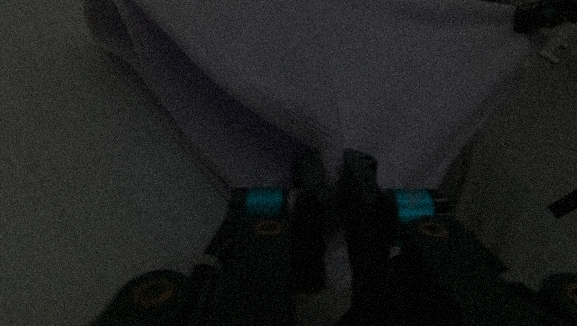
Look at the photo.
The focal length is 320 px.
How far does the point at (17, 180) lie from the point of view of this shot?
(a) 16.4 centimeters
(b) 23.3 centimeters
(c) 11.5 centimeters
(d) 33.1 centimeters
c
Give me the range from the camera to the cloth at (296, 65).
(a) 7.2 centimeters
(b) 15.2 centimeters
b
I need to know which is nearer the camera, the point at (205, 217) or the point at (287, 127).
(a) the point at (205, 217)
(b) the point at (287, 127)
b
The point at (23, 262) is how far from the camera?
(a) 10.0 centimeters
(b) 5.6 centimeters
a
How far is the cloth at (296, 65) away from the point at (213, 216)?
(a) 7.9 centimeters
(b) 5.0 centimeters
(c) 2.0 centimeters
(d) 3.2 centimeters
a
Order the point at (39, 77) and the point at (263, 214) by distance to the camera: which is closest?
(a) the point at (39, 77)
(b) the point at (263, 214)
b
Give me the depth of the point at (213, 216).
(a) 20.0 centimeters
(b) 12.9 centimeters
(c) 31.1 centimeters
b
